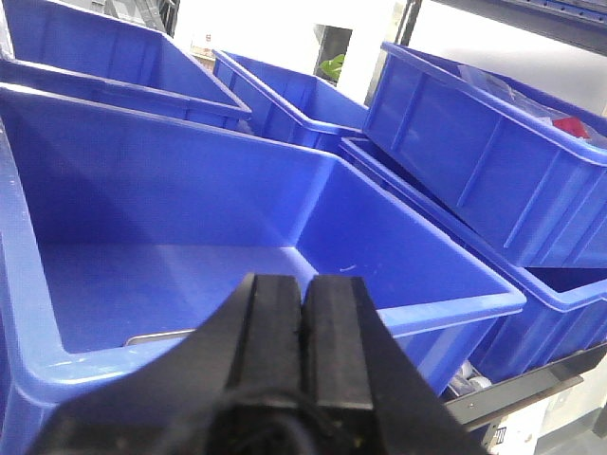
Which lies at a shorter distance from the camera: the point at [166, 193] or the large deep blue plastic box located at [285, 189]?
Of the point at [166, 193] and the large deep blue plastic box located at [285, 189], nearest the camera position is the point at [166, 193].
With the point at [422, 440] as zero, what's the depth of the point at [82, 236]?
Relative to the camera, the point at [82, 236] is deeper than the point at [422, 440] by 47.8 cm.
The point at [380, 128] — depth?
The point at [380, 128] appears at a camera distance of 85.9 cm.
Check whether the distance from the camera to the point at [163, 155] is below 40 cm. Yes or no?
no
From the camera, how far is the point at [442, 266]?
The camera is separated from the point at [442, 266] by 54.7 cm.
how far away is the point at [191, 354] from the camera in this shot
Relative to the camera, the point at [191, 354] sits at a depth of 8.1 cm.
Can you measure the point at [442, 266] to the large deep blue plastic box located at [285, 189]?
In the real scene, the point at [442, 266] and the large deep blue plastic box located at [285, 189] are separated by 24.5 cm, point to point.
